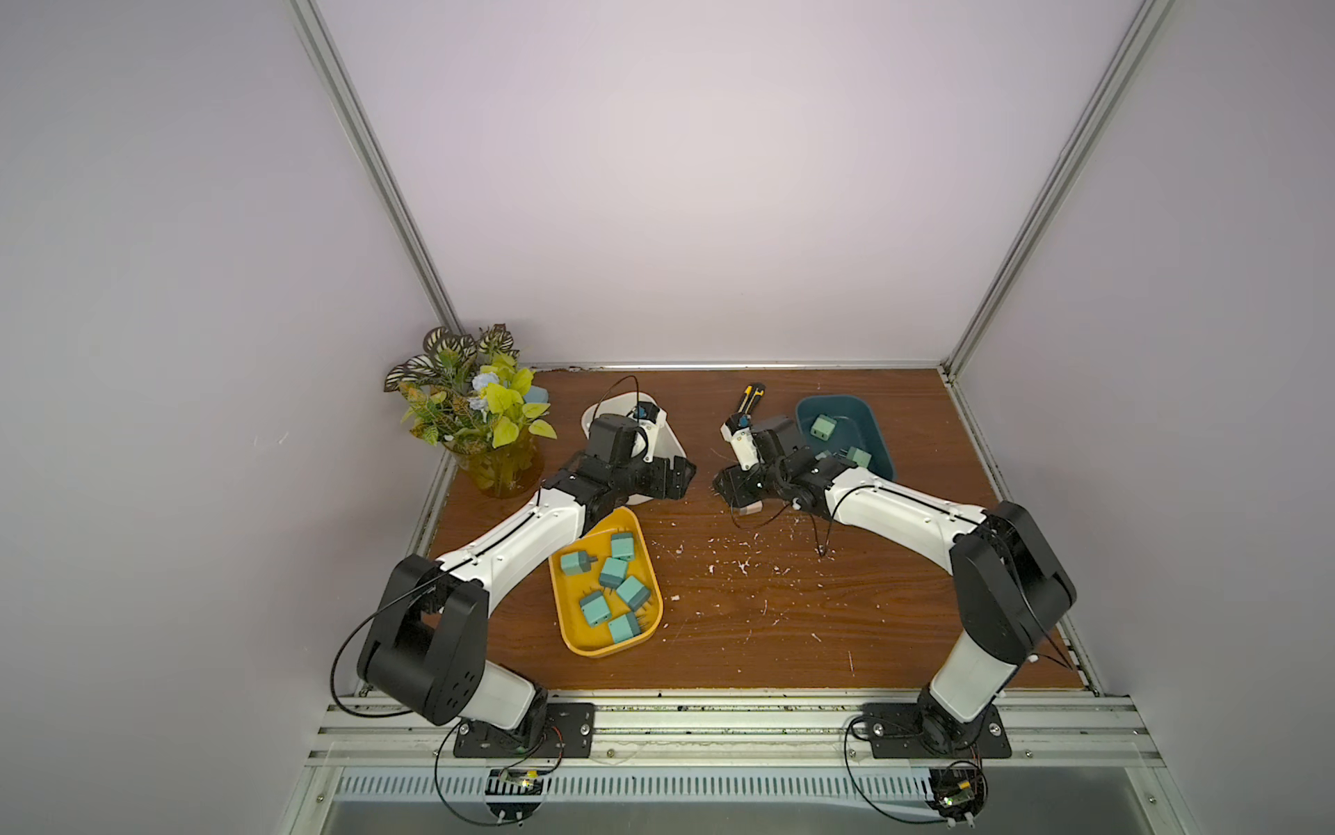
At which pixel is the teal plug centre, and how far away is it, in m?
(613, 571), 0.887 m
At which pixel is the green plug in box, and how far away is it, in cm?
(824, 426), 108.7 cm
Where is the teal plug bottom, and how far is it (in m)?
(633, 593), 0.854 m
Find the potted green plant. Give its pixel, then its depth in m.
(473, 396), 0.849 m
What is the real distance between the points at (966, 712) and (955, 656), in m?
0.091
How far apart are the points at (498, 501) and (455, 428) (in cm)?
19.0
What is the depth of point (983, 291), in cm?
109.1
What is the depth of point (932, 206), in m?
0.987
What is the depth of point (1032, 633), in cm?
46.6
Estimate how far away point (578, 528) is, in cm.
60.9
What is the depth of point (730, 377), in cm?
121.3
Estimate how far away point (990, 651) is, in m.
0.492
